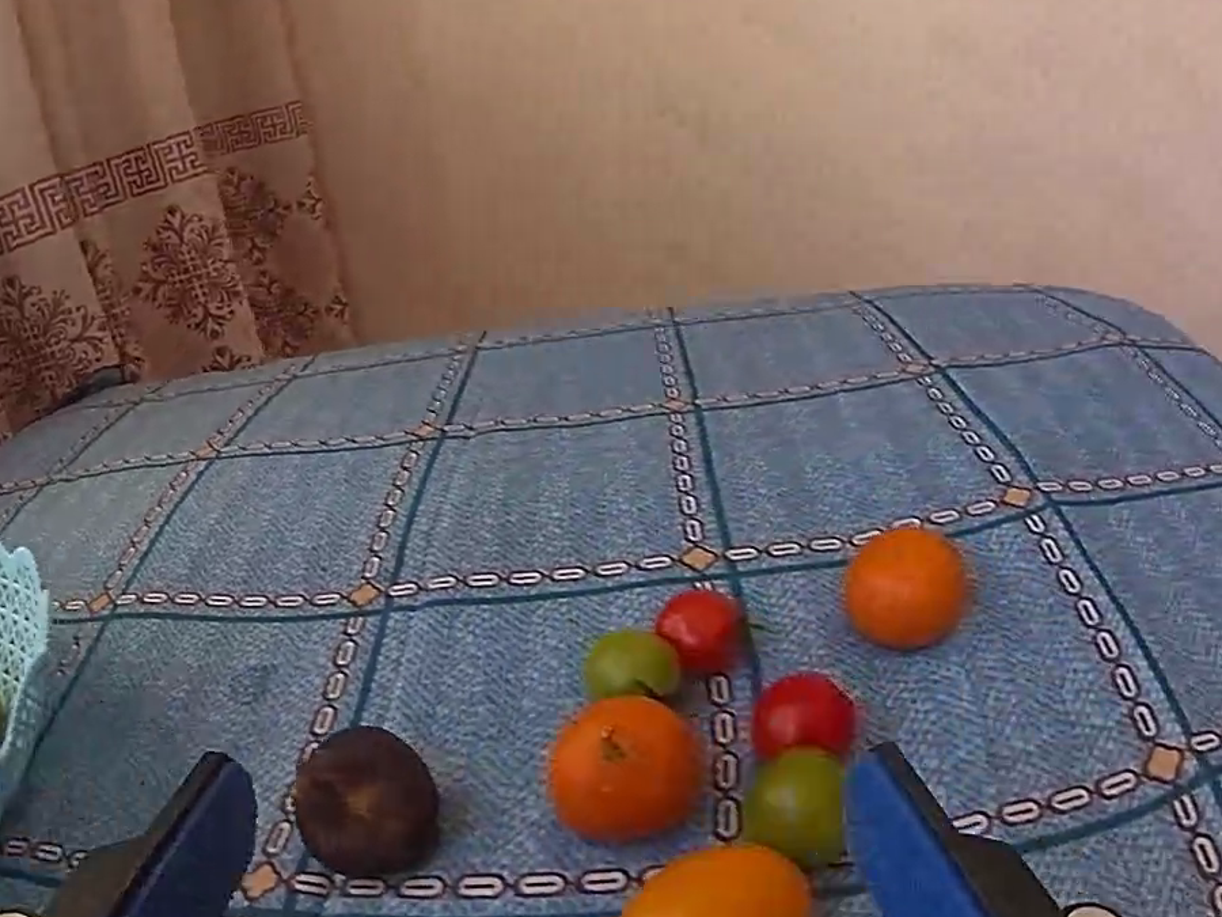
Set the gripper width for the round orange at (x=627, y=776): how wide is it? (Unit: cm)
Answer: 3.8 cm.
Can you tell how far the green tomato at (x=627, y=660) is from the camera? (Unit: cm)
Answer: 23.0 cm.
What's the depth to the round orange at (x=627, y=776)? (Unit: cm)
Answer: 19.2 cm.
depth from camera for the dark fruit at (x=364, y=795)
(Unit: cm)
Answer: 20.5 cm.
